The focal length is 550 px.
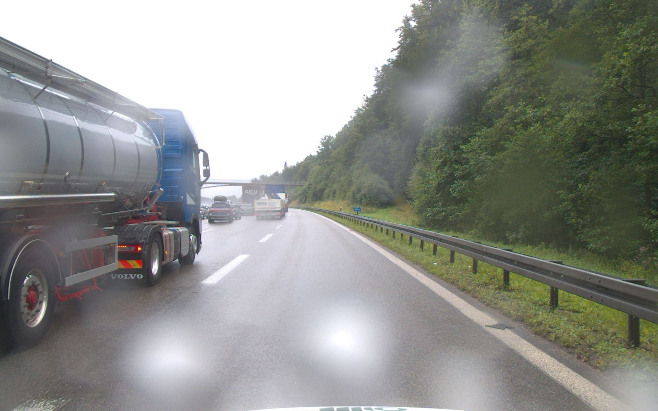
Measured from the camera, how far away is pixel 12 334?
17.6ft

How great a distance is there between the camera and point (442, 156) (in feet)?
111

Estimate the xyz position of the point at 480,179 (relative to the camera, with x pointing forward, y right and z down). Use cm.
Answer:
(2564, 677, -102)

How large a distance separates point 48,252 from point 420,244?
49.2 ft

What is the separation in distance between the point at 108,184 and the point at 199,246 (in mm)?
5888

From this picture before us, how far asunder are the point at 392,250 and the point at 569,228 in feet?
24.0

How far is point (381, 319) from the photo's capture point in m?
7.36

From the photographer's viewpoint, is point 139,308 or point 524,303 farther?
point 139,308

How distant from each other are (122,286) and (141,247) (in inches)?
27.5

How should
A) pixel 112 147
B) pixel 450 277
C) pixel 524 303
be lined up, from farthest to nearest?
pixel 450 277 > pixel 112 147 > pixel 524 303

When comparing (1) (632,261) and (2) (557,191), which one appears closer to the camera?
(1) (632,261)

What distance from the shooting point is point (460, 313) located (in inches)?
311

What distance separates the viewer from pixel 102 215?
9112 millimetres

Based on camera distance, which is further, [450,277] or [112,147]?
[450,277]

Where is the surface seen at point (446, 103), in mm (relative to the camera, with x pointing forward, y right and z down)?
(33203, 6706, -5638)

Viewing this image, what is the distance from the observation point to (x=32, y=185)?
6252 mm

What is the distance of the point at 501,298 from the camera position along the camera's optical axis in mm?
8894

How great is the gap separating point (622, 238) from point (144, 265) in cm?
1499

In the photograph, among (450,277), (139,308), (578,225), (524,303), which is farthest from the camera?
(578,225)

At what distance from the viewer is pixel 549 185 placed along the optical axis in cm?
2095

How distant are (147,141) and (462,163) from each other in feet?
80.8

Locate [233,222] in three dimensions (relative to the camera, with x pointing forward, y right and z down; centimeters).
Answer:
(5270, -959, 188)

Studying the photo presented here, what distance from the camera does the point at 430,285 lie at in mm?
10694
